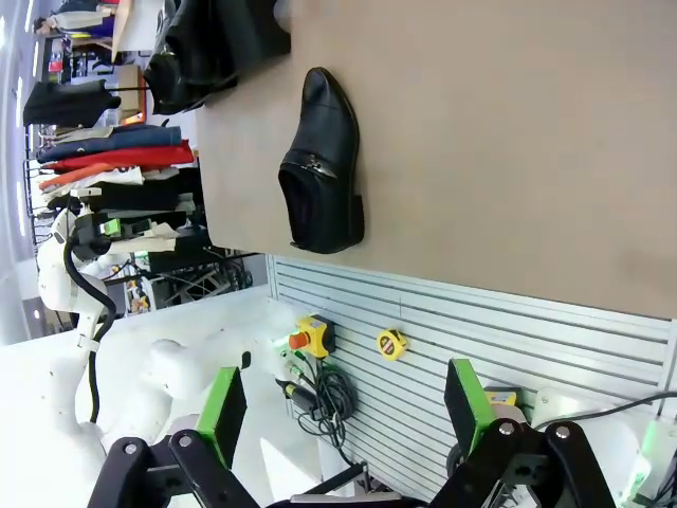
is the black shoe at (315, 175) thinner than 50 mm across
No.
